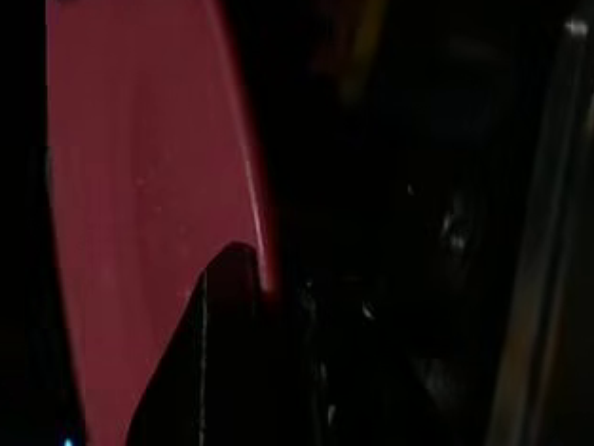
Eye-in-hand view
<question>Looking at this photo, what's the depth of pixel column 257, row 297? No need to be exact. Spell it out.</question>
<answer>Nine centimetres</answer>
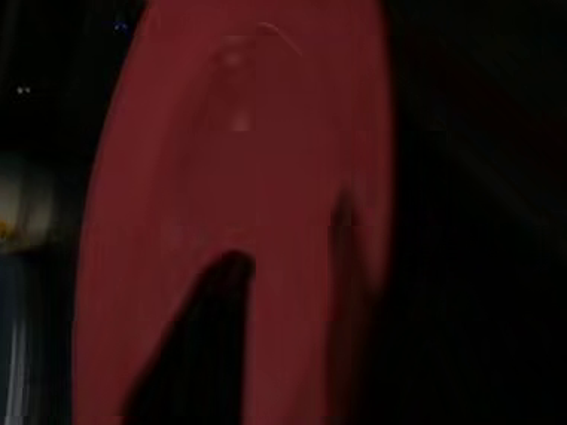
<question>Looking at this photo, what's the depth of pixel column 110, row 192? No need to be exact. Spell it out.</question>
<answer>Twenty-four centimetres</answer>
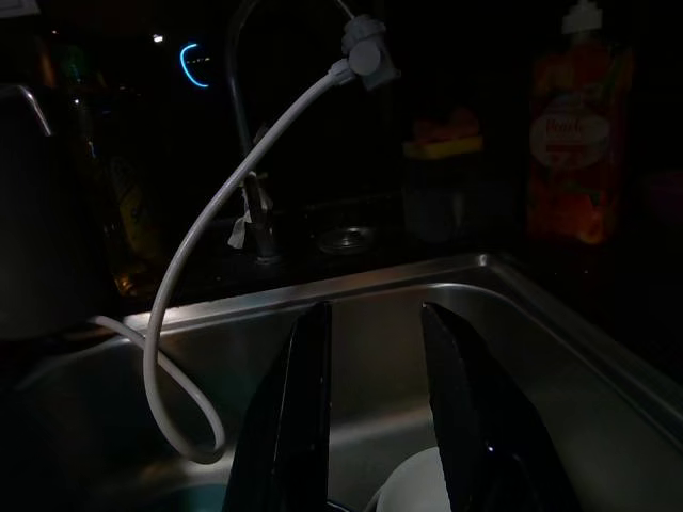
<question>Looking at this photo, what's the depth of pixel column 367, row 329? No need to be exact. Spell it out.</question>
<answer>Fifty centimetres</answer>
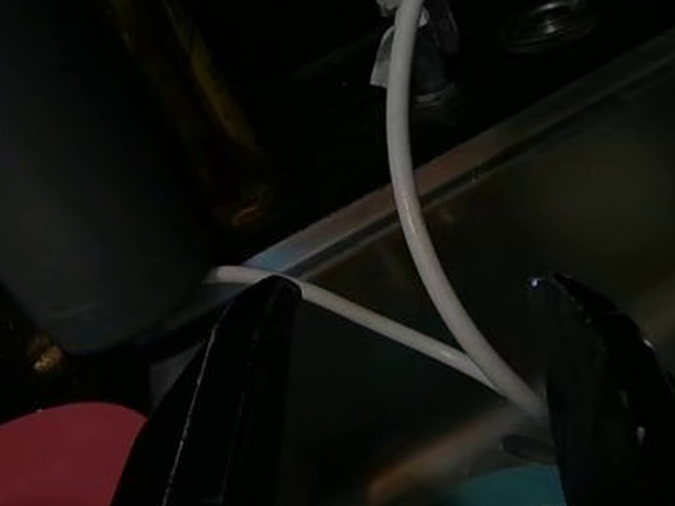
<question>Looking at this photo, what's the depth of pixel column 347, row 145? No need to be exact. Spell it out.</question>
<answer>Forty-seven centimetres</answer>
